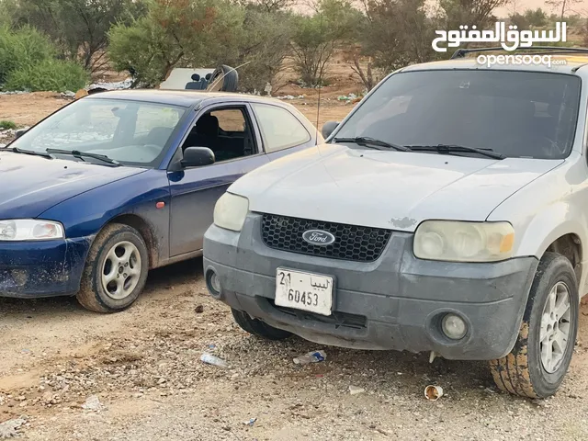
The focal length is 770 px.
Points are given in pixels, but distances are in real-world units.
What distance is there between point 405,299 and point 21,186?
299 centimetres

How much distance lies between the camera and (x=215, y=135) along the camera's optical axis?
6.77m

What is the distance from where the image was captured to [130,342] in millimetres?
4922

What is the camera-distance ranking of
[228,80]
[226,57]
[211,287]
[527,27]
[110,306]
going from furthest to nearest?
[527,27] → [226,57] → [228,80] → [110,306] → [211,287]

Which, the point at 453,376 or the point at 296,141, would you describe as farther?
the point at 296,141

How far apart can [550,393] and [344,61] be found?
3184 cm

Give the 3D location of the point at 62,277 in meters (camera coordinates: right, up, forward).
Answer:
(-1.53, -0.38, 5.09)

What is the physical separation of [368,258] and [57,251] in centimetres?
230

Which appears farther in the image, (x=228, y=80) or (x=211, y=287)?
(x=228, y=80)

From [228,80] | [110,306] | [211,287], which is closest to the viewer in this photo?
[211,287]

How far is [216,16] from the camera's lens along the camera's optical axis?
25.5 m

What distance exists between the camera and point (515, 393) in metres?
4.03

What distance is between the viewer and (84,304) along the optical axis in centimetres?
537

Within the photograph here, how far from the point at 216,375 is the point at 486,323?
1.63 meters

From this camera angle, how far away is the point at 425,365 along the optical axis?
4.57 m

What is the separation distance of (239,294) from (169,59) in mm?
22220

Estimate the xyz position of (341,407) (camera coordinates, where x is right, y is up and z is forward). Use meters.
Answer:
(0.25, -0.97, 3.99)

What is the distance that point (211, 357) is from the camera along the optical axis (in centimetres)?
460

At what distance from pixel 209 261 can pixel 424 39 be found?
27.8 metres

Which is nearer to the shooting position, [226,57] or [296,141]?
[296,141]

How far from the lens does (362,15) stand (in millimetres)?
32562

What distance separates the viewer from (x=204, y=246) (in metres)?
4.44

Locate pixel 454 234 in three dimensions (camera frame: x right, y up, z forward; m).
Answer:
(0.75, -0.07, 3.63)
